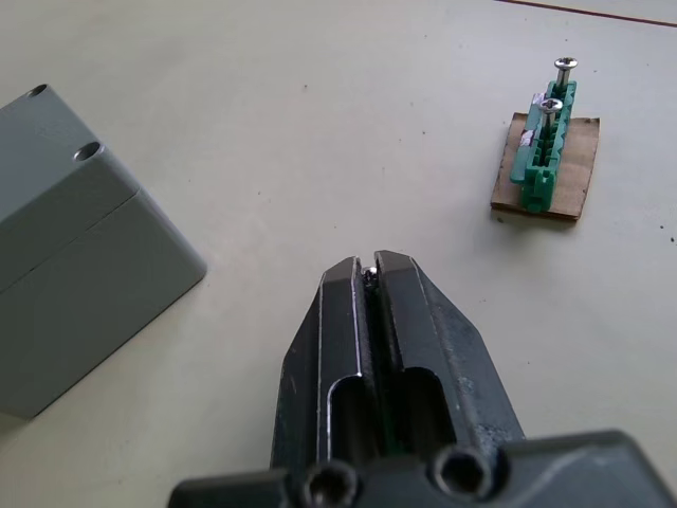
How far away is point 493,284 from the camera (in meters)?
0.124

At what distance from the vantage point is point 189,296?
0.470ft

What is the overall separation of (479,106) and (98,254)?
14.8cm

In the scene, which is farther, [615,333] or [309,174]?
[309,174]

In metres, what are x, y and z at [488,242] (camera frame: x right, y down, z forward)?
(0.048, -0.003, 0.132)

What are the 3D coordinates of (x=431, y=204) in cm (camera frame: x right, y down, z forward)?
(3.2, -1.7, 14.5)

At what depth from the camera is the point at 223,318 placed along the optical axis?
13.6 centimetres

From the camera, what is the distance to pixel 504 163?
0.145 m

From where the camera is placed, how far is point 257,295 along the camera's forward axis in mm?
138

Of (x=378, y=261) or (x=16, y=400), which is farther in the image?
(x=16, y=400)

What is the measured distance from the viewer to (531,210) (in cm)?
13.1

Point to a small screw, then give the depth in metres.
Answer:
(369, 275), 0.093 metres

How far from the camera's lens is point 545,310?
117 mm

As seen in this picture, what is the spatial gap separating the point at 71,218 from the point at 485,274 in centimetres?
11.5

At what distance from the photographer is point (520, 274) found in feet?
0.408

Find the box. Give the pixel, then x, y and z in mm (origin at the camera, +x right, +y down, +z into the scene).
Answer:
(63, 287), at (-75, 10, 112)

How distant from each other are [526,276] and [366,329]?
0.073 meters

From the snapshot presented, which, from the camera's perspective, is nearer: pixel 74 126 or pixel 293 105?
pixel 74 126

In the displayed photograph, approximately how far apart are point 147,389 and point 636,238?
15.7 cm
